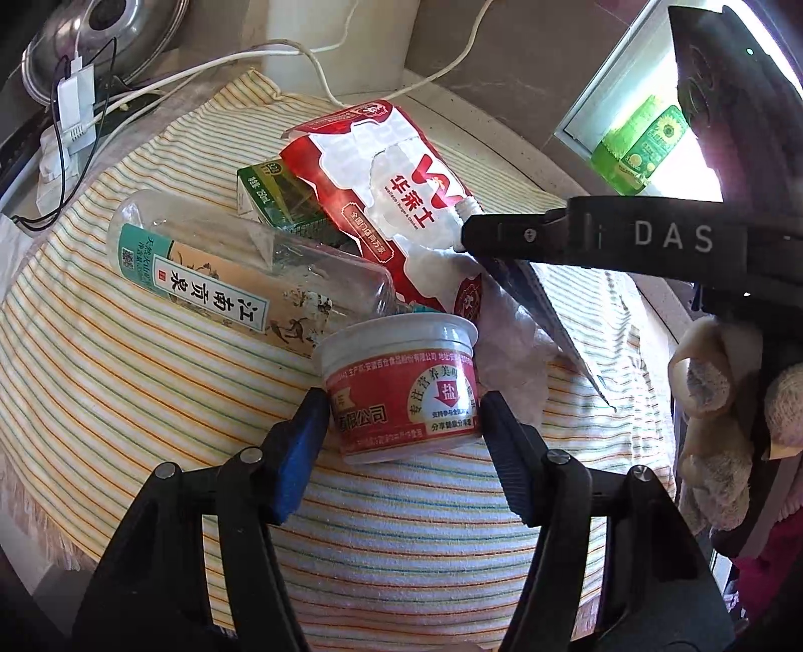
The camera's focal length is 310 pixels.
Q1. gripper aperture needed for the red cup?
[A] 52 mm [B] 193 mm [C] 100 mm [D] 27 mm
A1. A

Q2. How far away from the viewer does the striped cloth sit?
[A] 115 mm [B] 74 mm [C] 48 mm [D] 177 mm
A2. A

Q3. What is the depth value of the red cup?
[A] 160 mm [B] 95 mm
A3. B

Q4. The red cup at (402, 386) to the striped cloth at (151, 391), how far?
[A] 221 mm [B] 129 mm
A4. B

